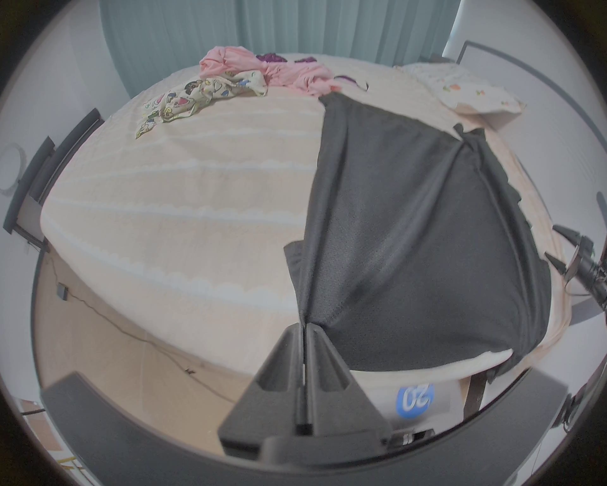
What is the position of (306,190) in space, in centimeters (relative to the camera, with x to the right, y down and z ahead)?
(0.4, -5.7, 17.3)

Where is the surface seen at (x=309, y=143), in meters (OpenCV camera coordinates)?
(0.009, -0.140, 0.208)

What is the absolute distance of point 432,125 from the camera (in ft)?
0.907

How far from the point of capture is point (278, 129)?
223 millimetres

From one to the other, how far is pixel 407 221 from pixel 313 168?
0.121 meters

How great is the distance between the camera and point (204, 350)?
0.110 metres

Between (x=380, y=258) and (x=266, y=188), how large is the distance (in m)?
0.135

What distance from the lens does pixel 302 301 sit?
0.116m

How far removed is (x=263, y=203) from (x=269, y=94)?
32.5 centimetres

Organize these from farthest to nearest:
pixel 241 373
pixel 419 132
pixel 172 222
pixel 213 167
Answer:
1. pixel 419 132
2. pixel 213 167
3. pixel 172 222
4. pixel 241 373

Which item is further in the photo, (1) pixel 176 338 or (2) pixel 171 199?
(2) pixel 171 199

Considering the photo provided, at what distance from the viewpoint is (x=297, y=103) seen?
0.873 ft

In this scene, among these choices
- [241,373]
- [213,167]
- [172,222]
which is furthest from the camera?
[213,167]

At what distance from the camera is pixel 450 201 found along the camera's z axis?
0.534ft

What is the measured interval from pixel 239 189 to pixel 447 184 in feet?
0.892

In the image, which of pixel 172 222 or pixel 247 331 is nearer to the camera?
pixel 247 331

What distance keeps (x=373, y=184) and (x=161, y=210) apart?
0.251 metres

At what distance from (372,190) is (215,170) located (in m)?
0.192

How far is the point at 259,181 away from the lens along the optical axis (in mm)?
178

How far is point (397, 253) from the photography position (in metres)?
0.135

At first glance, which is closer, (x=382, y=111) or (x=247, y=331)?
(x=247, y=331)

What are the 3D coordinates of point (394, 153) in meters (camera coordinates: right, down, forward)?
(0.123, -0.119, 0.186)

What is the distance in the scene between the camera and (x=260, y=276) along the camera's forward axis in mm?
135
